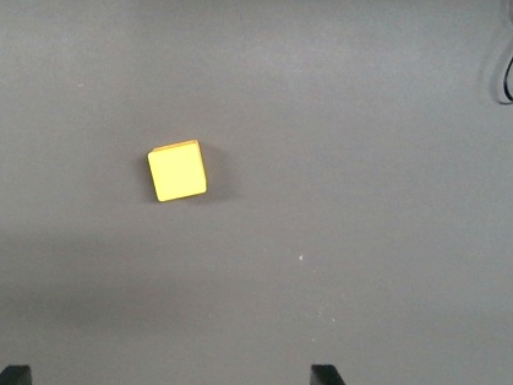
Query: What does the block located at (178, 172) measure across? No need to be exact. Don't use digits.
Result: five centimetres
